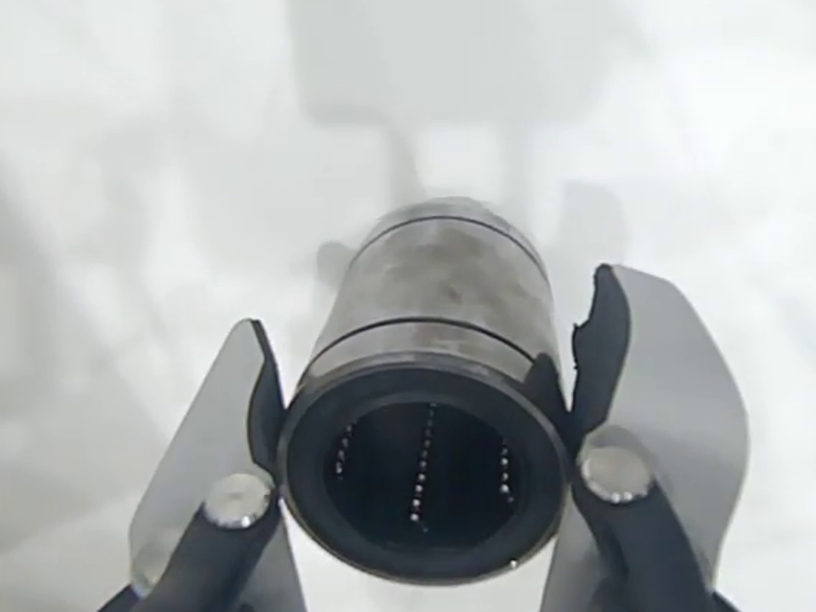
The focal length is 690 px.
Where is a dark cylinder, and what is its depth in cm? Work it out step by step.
Pixel: (422, 443)
Endpoints: (293, 398), (559, 386)
Size in pixels = sqrt((559 - 293)^2 + (398 - 386)^2) = 266 px
Physical size: about 4.1 cm
Depth = focal length * physical size / size in pixels = 690 * 4.1 / 266 = 10.6 cm
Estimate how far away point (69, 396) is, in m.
0.19
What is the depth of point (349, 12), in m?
0.15
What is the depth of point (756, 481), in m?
0.22
